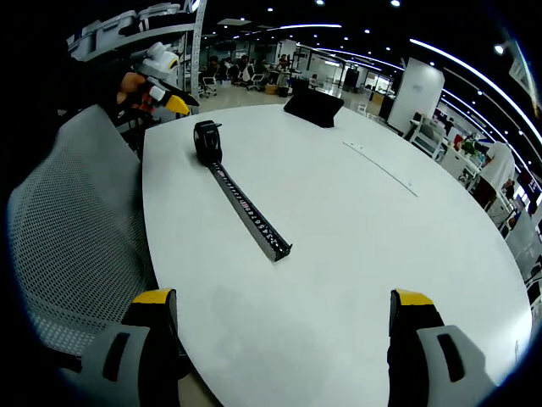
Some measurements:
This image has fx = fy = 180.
Prompt: For pixel (302,336) and pixel (274,94), whose distance to the camera is larger?
1. pixel (274,94) 2. pixel (302,336)
Response: 1

Prompt: please estimate depth for pixel (347,295)
1. 43.7 cm 2. 93.3 cm 3. 20.5 cm
Response: 3

Prompt: How far is pixel (163,175) from pixel (274,94)?
1. 463.9 cm 2. 697.9 cm 3. 1050.0 cm 4. 308.3 cm
Response: 1

Prompt: For pixel (265,66) and pixel (196,219), which is farther from the camera?
1. pixel (265,66) 2. pixel (196,219)
Response: 1

Prompt: How far does the camera sit from pixel (163,175)?
1. 6.8 cm 2. 32.0 cm 3. 14.8 cm 4. 69.2 cm
Response: 2

Prompt: what depth is pixel (181,126) at
1. 78.7 cm 2. 50.7 cm
Response: 2

Prompt: Measure pixel (347,295) to pixel (265,66), straight line.
1. 183.0 cm 2. 316.0 cm 3. 942.1 cm 4. 545.6 cm
Response: 4

